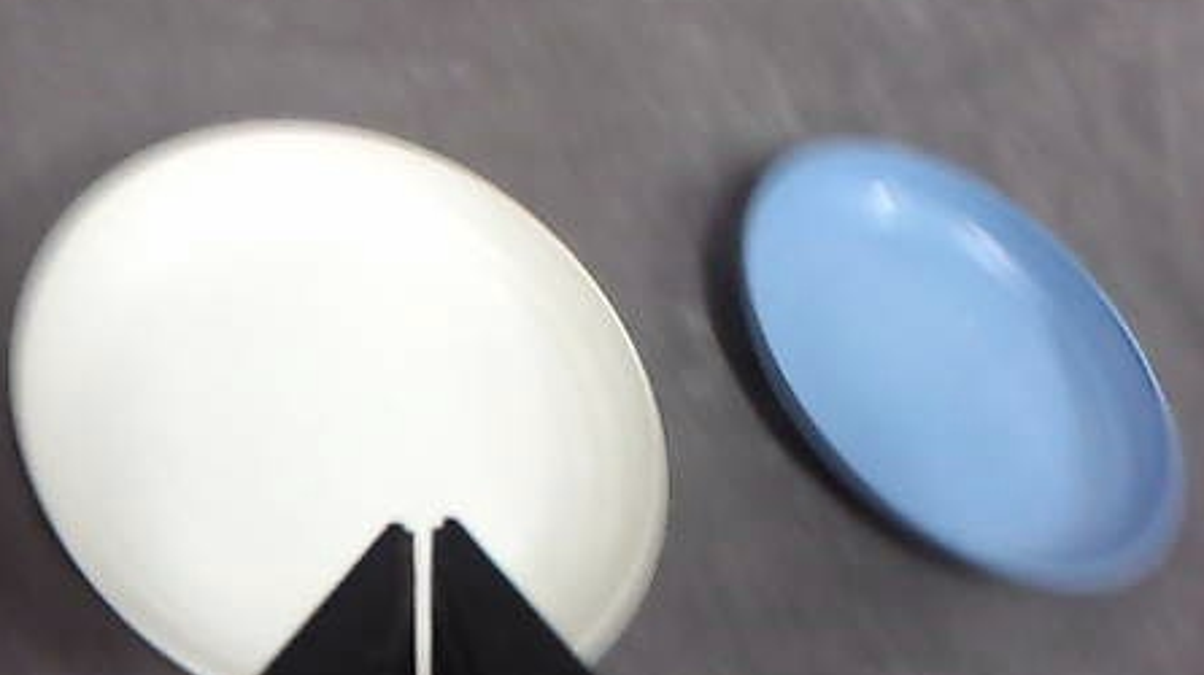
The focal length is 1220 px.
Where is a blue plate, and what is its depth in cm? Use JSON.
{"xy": [948, 355], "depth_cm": 50.9}
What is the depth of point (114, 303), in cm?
37.1
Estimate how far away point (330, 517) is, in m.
0.366
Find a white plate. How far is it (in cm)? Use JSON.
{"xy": [301, 336], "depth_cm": 39.9}
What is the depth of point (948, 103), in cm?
62.7
